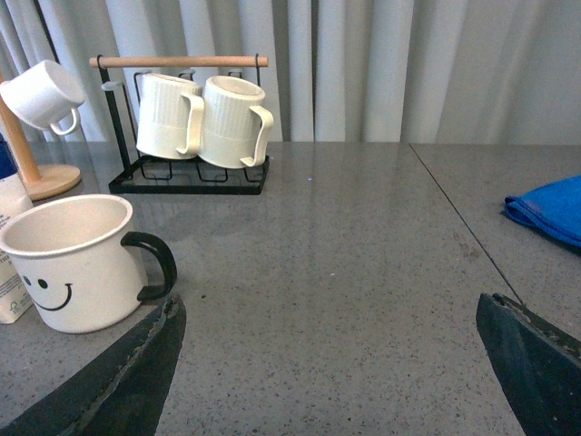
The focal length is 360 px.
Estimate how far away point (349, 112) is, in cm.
72.5
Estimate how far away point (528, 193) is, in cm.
45.0
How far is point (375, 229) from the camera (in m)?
0.43
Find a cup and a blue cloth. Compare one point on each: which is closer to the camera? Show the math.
Cup: pixel (73, 247), depth: about 25.1 cm
Blue cloth: pixel (549, 209), depth: about 42.3 cm
Compare the depths: 25.1 < 42.3
Answer: cup
